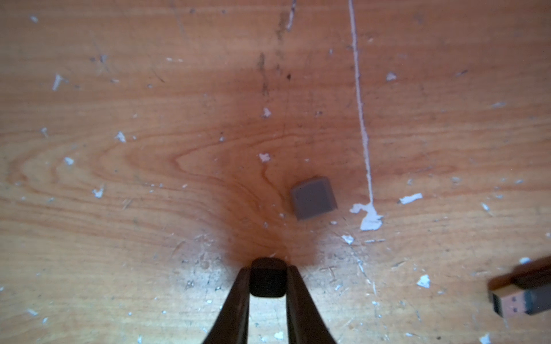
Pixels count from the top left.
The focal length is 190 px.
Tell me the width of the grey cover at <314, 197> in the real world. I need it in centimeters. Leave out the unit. 1.9
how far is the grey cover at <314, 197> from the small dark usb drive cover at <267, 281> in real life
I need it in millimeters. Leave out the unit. 44
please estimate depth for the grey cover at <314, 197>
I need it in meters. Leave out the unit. 0.085
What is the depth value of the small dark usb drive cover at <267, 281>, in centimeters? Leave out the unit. 9.2
